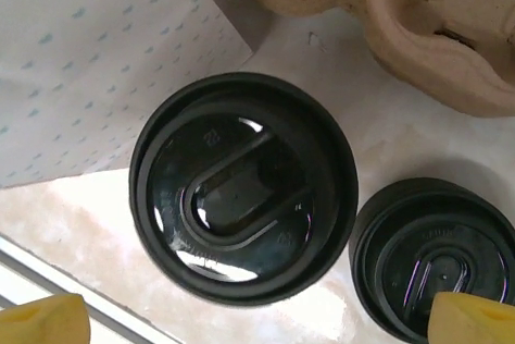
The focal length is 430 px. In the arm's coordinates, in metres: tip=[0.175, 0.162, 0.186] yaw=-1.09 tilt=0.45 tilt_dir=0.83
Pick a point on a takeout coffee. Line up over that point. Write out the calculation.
Takeout coffee: pixel (243, 203)
Going straight down, the gripper lands at: (285, 247)
Offset right in the image ≈ -0.014 m
Offset up in the image ≈ 0.016 m
Image right, in the arm's axes = (cos(yaw), sin(yaw)) = (cos(-1.09), sin(-1.09)) = (0.462, -0.887)
Image up, in the arm's axes = (-sin(yaw), cos(yaw)) = (0.887, 0.462)
Move = offset right × image right + offset up × image up = -0.014 × (0.462, -0.887) + 0.016 × (0.887, 0.462) = (0.008, 0.020) m
Goal = tip + move = (0.175, 0.162) + (0.008, 0.020) = (0.183, 0.182) m
Distance to move = √(0.008² + 0.020²) = 0.022 m
Lined up already (within 0.02 m)? 0.022 ≥ 0.02, so no
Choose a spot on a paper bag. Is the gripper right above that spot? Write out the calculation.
Paper bag: pixel (17, 50)
Going straight down, the gripper lands at: (285, 247)
Offset right in the image ≈ -0.060 m
Offset up in the image ≈ 0.061 m
Image right, in the arm's axes = (cos(yaw), sin(yaw)) = (cos(-1.09), sin(-1.09)) = (0.462, -0.887)
Image up, in the arm's axes = (-sin(yaw), cos(yaw)) = (0.887, 0.462)
Move = offset right × image right + offset up × image up = -0.060 × (0.462, -0.887) + 0.061 × (0.887, 0.462) = (0.026, 0.081) m
Goal = tip + move = (0.175, 0.162) + (0.026, 0.081) = (0.201, 0.243) m
Distance to move = √(0.026² + 0.081²) = 0.085 m
Lined up (within 0.02 m)? 0.085 ≥ 0.02, so no
